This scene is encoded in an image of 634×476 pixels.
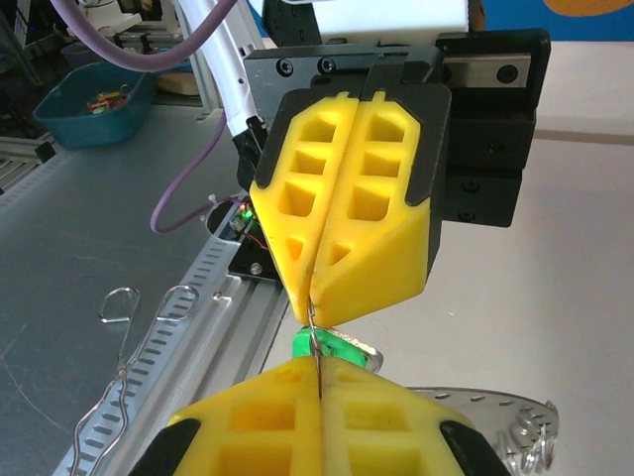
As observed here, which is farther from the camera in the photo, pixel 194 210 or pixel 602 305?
pixel 194 210

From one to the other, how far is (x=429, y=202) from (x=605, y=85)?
659mm

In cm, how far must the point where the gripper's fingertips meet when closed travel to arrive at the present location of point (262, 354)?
29.1

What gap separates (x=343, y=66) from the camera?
0.427 ft

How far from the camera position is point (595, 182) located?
51.3 cm

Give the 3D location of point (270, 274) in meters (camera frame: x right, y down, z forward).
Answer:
(-0.048, 0.040, 0.427)

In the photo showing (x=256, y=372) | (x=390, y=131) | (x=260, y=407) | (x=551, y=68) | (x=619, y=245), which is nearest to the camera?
(x=260, y=407)

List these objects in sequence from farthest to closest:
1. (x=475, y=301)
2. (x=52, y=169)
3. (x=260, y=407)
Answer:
1. (x=52, y=169)
2. (x=475, y=301)
3. (x=260, y=407)

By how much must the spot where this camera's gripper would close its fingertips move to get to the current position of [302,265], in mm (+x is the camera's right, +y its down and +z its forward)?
(-4, -27, 2)

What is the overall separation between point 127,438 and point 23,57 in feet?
10.636

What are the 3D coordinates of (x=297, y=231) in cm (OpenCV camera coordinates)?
(-0.4, -0.2, 10.0)

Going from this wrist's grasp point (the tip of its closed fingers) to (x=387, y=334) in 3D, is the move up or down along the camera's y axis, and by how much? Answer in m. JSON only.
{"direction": "down", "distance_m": 0.059}

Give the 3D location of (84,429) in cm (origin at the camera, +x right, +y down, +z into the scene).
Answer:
(-19.8, 16.5, 33.1)

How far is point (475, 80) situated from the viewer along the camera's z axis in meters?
0.127

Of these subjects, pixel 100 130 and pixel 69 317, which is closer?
pixel 69 317

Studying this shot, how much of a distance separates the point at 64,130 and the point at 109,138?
67mm

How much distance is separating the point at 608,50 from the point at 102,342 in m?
0.741

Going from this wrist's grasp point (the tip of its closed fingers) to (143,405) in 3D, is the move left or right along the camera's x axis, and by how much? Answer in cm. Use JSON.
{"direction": "left", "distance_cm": 15.4}

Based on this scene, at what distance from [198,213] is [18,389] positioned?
26.5 centimetres

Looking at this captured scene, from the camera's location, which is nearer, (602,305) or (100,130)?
(602,305)

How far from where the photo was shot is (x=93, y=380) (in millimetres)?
363

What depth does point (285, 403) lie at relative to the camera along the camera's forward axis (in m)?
0.072

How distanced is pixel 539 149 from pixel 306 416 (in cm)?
63.4

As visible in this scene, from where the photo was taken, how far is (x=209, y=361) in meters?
0.369

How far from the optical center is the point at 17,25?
8.448 ft

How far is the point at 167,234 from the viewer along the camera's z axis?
502mm

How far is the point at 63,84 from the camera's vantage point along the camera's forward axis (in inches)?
28.86
